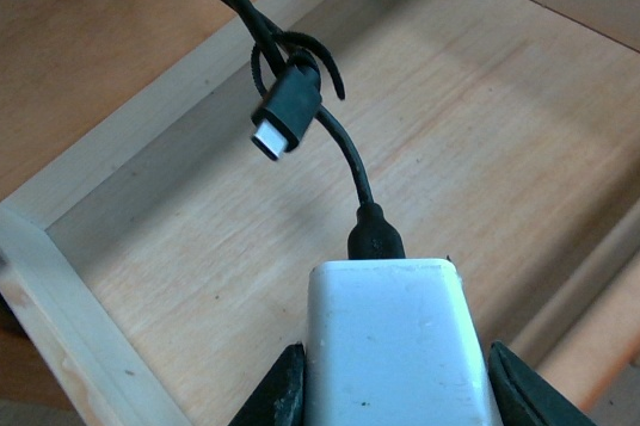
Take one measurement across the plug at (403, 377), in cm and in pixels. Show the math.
Actual size ≈ 3.3 cm
Edge pixels: (306, 377), (487, 377)
Apparent size = 487 - 306 = 181 px
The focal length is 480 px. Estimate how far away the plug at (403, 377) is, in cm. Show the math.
Depth = focal length * actual size / apparent size = 480 * 3.3 / 181 = 8.8 cm
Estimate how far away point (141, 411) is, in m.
0.201
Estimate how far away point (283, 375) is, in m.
0.087
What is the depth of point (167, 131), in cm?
32.9
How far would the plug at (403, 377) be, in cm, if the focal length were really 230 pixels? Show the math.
Depth = focal length * actual size / apparent size = 230 * 3.3 / 181 = 4.2 cm
